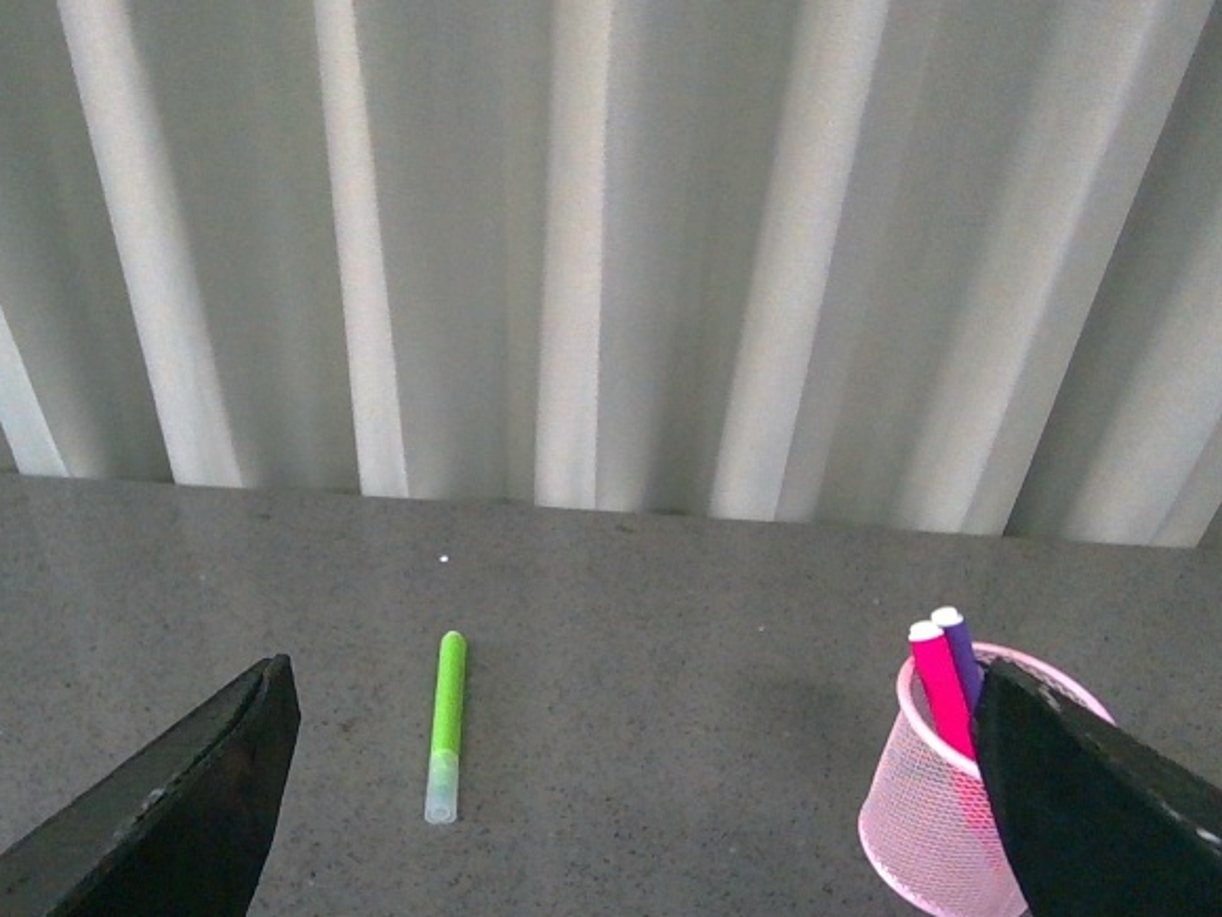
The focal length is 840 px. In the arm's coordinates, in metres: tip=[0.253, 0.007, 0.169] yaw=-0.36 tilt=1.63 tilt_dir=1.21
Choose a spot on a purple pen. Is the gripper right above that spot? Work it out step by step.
Purple pen: at (955, 629)
Spot straight below the gripper: below the image
Error right in the image ≈ 0.175 m
Error up in the image ≈ 0.228 m
Image right, in the arm's axes = (cos(yaw), sin(yaw)) = (cos(-0.36), sin(-0.36)) = (0.936, -0.352)
Image up, in the arm's axes = (-sin(yaw), cos(yaw)) = (0.352, 0.936)
Move = error right * image right + error up * image up = 0.175 * (0.936, -0.352) + 0.228 * (0.352, 0.936) = (0.244, 0.152) m
New position = tip + move = (0.253, 0.007) + (0.244, 0.152) = (0.497, 0.159) m
Length of the move = sqrt(0.244^2 + 0.152^2) = 0.287 m
Lined up (within 0.02 m)? 0.287 >= 0.02, so no
